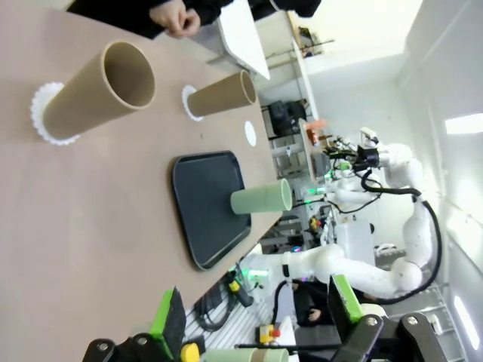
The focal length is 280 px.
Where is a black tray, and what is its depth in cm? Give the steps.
Position in the image: (205, 179)
Endpoints: (200, 154), (224, 255)
Size in the image = √((224 - 200)² + (255 - 154)²) = 104 px
Physical size ≈ 26.0 cm
Distance from the camera = focal length × physical size / size in the image = 280 × 26.0 / 104 = 70.0 cm
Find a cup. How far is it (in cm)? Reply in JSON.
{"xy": [106, 87], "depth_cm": 23.8}
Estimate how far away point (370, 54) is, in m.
3.410
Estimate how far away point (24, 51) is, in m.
0.269
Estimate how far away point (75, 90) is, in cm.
25.6
